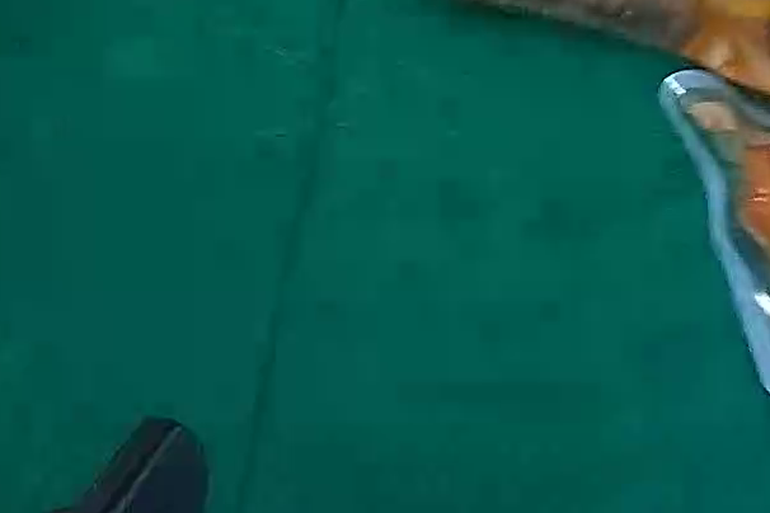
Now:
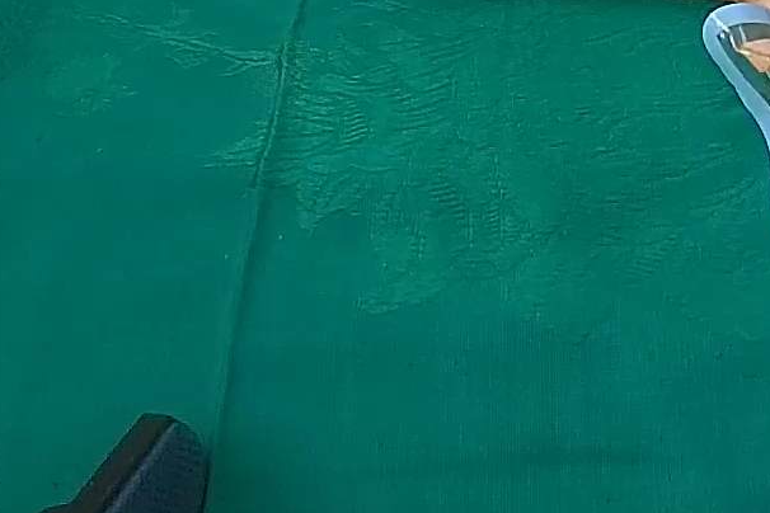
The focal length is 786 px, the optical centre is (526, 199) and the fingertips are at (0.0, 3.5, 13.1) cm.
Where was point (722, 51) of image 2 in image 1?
[675, 110]
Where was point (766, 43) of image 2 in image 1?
[711, 105]
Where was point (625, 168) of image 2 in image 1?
[597, 189]
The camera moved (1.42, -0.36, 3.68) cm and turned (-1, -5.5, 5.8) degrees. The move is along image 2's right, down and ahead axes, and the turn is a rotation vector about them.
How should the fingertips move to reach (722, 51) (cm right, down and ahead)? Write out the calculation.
Match in image 1: (675, 110)
Lens distortion: too large to triangulate
Depth by eye ≈ 15.8 cm
Right of the camera ≈ 4.1 cm
Down from the camera ≈ -3.1 cm
Offset = (right, down, depth) - fingertips = (4.1, -3.1, 15.8) - (0.0, 3.5, 13.1) = (4.1, -6.6, 2.7) cm
Between the fingers? no
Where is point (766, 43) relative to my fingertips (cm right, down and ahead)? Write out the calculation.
Match in image 1: (711, 105)
Lens distortion: too large to triangulate
Depth by eye ≈ 15.6 cm
Right of the camera ≈ 5.0 cm
Down from the camera ≈ -3.2 cm
Offset = (right, down, depth) - fingertips = (5.0, -3.2, 15.6) - (0.0, 3.5, 13.1) = (5.0, -6.7, 2.5) cm
Between the fingers? no
